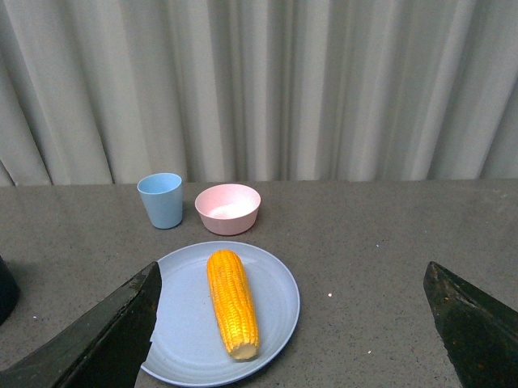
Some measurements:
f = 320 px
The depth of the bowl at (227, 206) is 0.64 m.
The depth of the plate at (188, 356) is 0.37 m.
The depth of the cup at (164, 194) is 0.55 m.
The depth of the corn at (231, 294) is 0.39 m.
